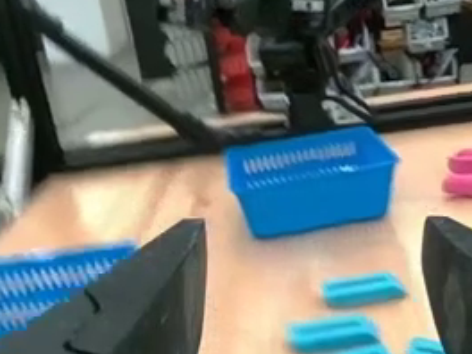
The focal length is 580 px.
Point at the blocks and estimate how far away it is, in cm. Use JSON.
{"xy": [347, 324], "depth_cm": 37.4}
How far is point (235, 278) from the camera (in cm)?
47.2
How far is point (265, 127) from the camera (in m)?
0.80
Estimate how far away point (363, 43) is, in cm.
234.5
